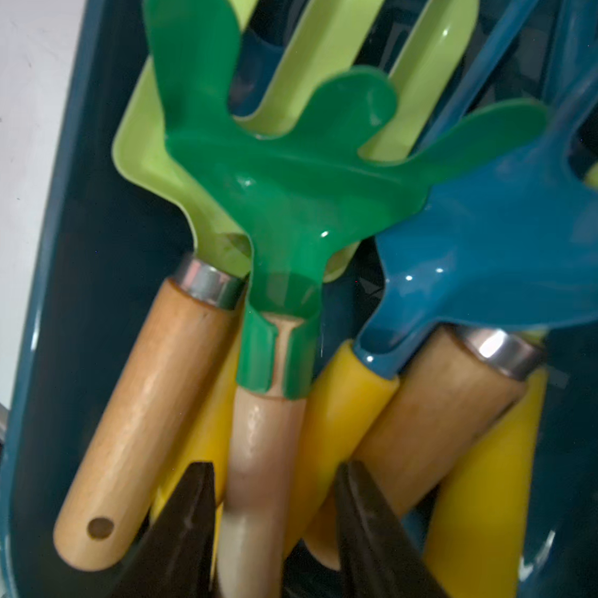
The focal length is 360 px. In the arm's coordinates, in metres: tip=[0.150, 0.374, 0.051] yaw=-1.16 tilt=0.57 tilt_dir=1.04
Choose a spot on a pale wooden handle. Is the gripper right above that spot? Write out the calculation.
Pale wooden handle: pixel (259, 459)
Going straight down, the gripper lands at: (287, 484)
Error right in the image ≈ 0.001 m
Error up in the image ≈ 0.014 m
Image right, in the arm's axes = (cos(yaw), sin(yaw)) = (cos(-1.16), sin(-1.16)) = (0.399, -0.917)
Image up, in the arm's axes = (-sin(yaw), cos(yaw)) = (0.917, 0.399)
Move = error right * image right + error up * image up = 0.001 * (0.399, -0.917) + 0.014 * (0.917, 0.399) = (0.013, 0.005) m
New position = tip + move = (0.150, 0.374) + (0.013, 0.005) = (0.163, 0.379) m
Length of the move = sqrt(0.013^2 + 0.005^2) = 0.014 m
Lined up (within 0.02 m)? 0.014 < 0.02, so yes
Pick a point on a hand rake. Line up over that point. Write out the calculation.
Hand rake: pixel (286, 182)
Going straight down, the gripper lands at: (287, 484)
Error right in the image ≈ 0.002 m
Error up in the image ≈ 0.072 m
Image right, in the arm's axes = (cos(yaw), sin(yaw)) = (cos(-1.16), sin(-1.16)) = (0.399, -0.917)
Image up, in the arm's axes = (-sin(yaw), cos(yaw)) = (0.917, 0.399)
Move = error right * image right + error up * image up = 0.002 * (0.399, -0.917) + 0.072 * (0.917, 0.399) = (0.067, 0.027) m
New position = tip + move = (0.150, 0.374) + (0.067, 0.027) = (0.217, 0.401) m
Length of the move = sqrt(0.067^2 + 0.027^2) = 0.072 m
Lined up before moving (within 0.02 m)? 0.072 >= 0.02, so no
